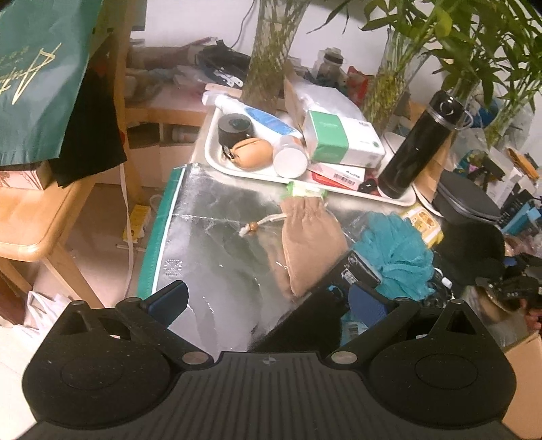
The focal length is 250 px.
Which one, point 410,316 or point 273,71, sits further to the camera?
point 273,71

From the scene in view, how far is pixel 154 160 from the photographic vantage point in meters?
0.75

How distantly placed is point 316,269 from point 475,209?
1.328 feet

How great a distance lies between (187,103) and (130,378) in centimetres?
73.8

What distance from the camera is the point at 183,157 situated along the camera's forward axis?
29.71 inches

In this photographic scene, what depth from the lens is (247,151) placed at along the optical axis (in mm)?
376

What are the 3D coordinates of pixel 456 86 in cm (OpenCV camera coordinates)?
(47.0, -34.9, 42.6)

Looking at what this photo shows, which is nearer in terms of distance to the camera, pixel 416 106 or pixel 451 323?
pixel 451 323

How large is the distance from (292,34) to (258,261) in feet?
1.35

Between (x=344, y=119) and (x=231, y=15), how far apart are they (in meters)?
0.70

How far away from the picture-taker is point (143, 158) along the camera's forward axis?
2.439 feet

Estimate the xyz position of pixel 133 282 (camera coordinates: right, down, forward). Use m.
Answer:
(-0.428, 0.180, 0.695)

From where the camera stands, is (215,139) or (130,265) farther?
(130,265)

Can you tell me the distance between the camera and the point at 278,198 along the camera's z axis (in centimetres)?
38.7

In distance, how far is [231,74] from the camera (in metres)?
0.61

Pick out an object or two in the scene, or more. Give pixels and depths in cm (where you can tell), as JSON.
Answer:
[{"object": "teal bath pouf", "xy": [396, 250], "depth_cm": 26.9}, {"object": "mat", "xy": [210, 237], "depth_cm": 32.1}, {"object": "label", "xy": [348, 275], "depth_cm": 26.8}, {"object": "tan drawstring pouch", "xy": [308, 244], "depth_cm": 31.7}, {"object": "wooden chair", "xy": [30, 220]}, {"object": "white tray", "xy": [216, 158], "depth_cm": 39.2}]

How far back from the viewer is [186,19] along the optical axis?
2.210 ft

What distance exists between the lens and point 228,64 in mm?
613
